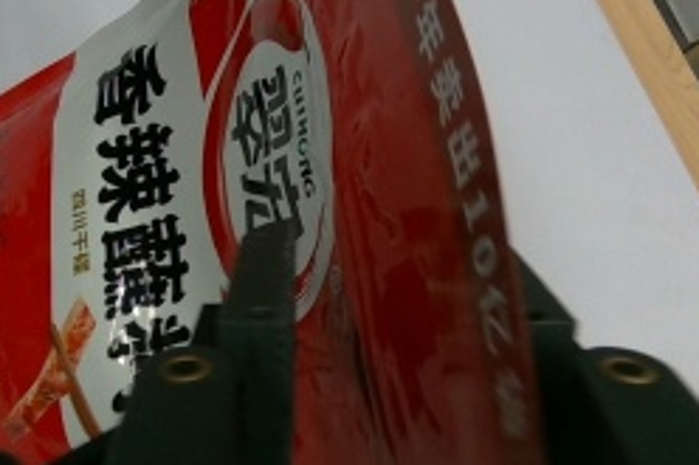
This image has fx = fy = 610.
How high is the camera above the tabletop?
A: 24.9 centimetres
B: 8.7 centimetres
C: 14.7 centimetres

A

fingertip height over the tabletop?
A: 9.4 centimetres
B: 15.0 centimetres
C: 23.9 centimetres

B

